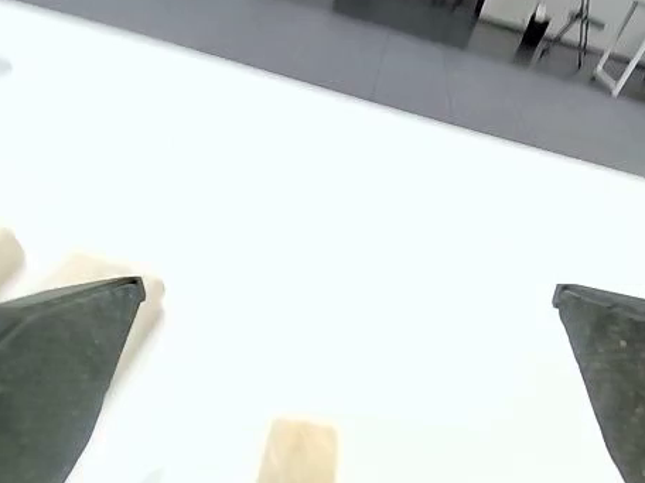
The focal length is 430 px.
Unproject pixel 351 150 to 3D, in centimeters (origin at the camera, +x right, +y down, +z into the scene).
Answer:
(2.3, -7.2, 34.5)

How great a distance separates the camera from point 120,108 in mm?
326

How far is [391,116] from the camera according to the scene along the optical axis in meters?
0.398

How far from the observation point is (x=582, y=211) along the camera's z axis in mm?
342

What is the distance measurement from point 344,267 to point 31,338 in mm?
185

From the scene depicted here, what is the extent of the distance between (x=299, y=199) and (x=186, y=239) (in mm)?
79

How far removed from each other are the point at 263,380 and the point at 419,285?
0.356 ft

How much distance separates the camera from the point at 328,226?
0.272 meters

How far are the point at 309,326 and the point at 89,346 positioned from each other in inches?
5.23

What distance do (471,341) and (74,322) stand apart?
19.2 cm

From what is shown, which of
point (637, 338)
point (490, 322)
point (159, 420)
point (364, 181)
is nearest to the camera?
point (637, 338)

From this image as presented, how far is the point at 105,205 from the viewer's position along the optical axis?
25.1cm

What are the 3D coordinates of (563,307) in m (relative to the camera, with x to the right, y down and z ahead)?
(0.054, 0.015, 0.092)

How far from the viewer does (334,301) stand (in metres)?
0.227

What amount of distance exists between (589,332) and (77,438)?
0.103 metres

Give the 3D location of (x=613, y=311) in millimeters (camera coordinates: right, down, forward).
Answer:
(53, 13, 74)

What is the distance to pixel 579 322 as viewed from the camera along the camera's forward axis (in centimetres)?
8.6

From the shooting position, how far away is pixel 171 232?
24.5 cm

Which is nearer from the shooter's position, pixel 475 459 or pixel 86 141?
pixel 475 459

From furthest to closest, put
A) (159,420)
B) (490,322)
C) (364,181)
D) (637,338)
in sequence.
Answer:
1. (364,181)
2. (490,322)
3. (159,420)
4. (637,338)

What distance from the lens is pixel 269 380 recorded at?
0.186 metres

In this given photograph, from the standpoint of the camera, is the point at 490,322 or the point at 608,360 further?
the point at 490,322

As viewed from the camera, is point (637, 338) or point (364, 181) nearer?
point (637, 338)
